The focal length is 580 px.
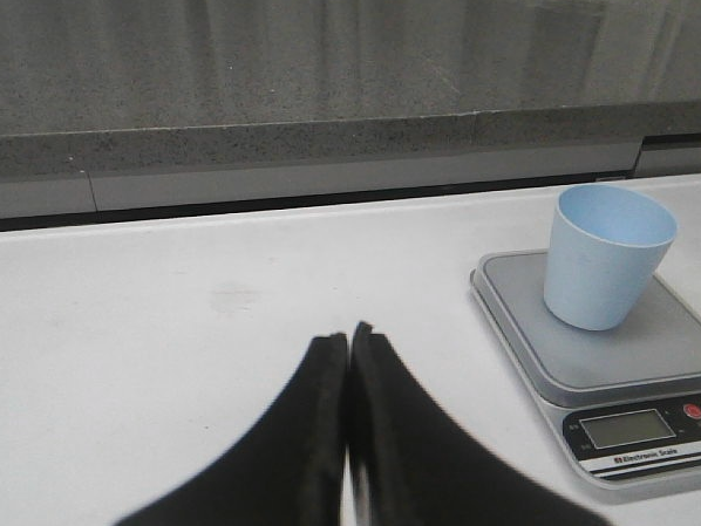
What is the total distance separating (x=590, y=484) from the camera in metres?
0.352

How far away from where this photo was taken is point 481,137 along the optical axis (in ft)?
1.872

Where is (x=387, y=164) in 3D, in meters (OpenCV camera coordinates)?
(0.038, -0.101, 0.587)

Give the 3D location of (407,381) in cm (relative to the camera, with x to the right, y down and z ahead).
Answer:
(0.9, 1.9, 9.3)

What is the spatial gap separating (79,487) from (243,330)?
15.0cm

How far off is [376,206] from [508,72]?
22.9 cm

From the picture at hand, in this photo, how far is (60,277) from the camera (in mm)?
488

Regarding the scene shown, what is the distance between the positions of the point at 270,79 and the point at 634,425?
0.460m

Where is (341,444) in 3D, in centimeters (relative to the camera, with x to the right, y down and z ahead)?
(-0.1, 2.9, 9.4)

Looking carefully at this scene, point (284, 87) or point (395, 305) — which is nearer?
point (395, 305)

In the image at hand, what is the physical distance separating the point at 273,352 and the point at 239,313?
51mm

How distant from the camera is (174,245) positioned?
527 mm

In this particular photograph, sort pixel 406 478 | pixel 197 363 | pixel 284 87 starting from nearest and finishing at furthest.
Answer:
1. pixel 406 478
2. pixel 197 363
3. pixel 284 87

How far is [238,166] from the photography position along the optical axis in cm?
55.4

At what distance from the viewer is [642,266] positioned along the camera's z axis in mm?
362

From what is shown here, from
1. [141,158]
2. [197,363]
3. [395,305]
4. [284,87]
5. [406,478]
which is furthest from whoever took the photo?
[284,87]

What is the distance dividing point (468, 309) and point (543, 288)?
0.204ft

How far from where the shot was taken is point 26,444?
36.1cm

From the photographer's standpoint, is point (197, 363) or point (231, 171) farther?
point (231, 171)

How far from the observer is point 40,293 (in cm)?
47.0

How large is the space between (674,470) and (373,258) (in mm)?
275

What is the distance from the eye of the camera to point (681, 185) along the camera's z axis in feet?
2.157

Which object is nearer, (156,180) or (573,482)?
(573,482)
